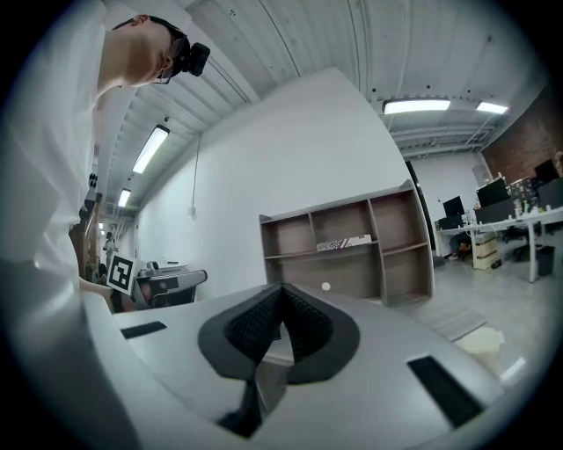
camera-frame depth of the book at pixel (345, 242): 57.8 cm
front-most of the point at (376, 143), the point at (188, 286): the point at (188, 286)
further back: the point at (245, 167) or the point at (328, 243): the point at (245, 167)
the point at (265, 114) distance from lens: 115.6 cm
